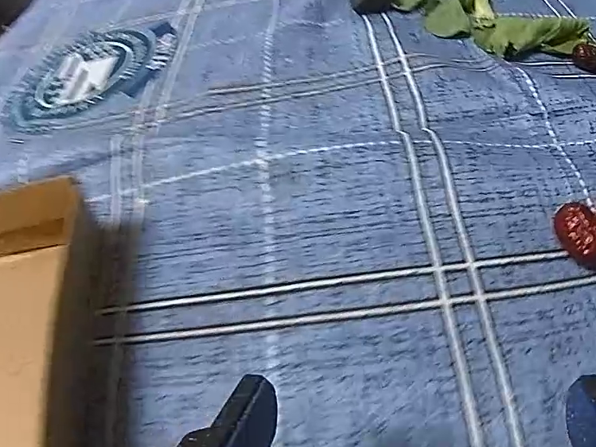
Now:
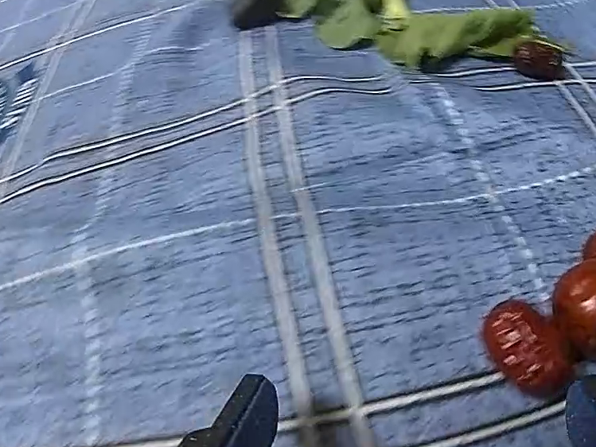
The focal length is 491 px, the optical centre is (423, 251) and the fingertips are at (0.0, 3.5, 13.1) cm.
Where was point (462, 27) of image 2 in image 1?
[536, 29]
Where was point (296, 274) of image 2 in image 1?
[430, 178]
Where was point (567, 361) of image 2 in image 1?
out of view
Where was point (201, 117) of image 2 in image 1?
[341, 75]
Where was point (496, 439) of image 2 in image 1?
[562, 291]
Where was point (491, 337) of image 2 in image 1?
[559, 222]
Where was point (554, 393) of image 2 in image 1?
out of view
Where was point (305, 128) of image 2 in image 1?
[428, 88]
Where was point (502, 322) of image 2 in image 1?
[567, 213]
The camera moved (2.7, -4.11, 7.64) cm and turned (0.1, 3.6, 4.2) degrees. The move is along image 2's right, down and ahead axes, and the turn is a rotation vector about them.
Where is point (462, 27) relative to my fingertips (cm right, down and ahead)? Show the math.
In image 1: (536, 29)
Lens distortion: too large to triangulate
Estimated depth ≈ 23.4 cm
Right of the camera ≈ 2.0 cm
Down from the camera ≈ -11.6 cm
Offset = (right, down, depth) − fingertips = (2.0, -11.6, 23.4) − (0.0, 3.5, 13.1) = (2.0, -15.1, 10.3) cm
Would the fingertips close on that exact spot? no
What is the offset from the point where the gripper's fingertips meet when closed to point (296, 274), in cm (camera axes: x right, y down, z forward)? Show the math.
In image 1: (430, 178)
Lens distortion: small
Corrected for the turn = (430, 178) rotated by (-0.1, -3.6, -4.2) degrees = (394, 180)
Disparity in x = 394 − 296 = 98 px
Pixels from centre = 394 − 423 = -29 px
Depth = (focal length × move right − pixels from centre × move ahead) ÷ disparity = (491 × 2.7 − (-29) × 7.64) ÷ 98 = (1325.7 − (-221.56)) ÷ 98 = 1547.26 ÷ 98 = 15.8 cm
Right of the camera = (x − centre x) × depth ÷ focal length = (296 − 423) × 15.8 ÷ 491 = -4.1 cm
Down from the camera = (y − centre y) × depth ÷ focal length = (274 − 251) × 15.8 ÷ 491 = 0.7 cm
Offset = (right, down, depth) − fingertips = (-4.1, 0.7, 15.8) − (0.0, 3.5, 13.1) = (-4.1, -2.8, 2.7) cm
Would the fingertips close on that exact spot? no
